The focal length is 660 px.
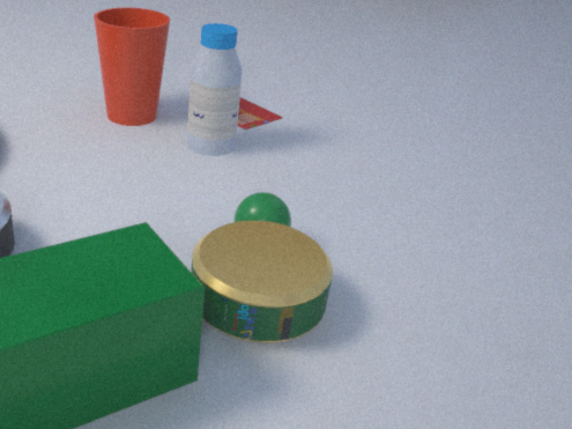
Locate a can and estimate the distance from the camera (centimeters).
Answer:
[262,280], 37.3 centimeters

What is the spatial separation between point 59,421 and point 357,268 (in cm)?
22.9

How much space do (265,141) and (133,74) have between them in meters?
0.135

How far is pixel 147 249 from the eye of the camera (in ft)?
1.094

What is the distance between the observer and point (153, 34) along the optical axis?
562 millimetres

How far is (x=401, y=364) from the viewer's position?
382mm

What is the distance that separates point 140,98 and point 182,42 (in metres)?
0.275

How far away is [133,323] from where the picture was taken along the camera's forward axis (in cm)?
29.8

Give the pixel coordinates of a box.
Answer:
[36, 345]

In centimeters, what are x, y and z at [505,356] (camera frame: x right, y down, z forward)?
(12.8, 8.3, 40.0)

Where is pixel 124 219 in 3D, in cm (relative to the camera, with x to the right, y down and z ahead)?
(-11.8, 0.3, 47.1)

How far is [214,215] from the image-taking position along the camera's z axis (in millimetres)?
491

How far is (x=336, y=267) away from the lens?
45.5 centimetres

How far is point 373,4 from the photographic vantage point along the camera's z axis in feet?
3.700

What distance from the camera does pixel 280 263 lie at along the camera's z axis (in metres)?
0.390

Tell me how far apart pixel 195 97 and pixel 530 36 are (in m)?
0.688
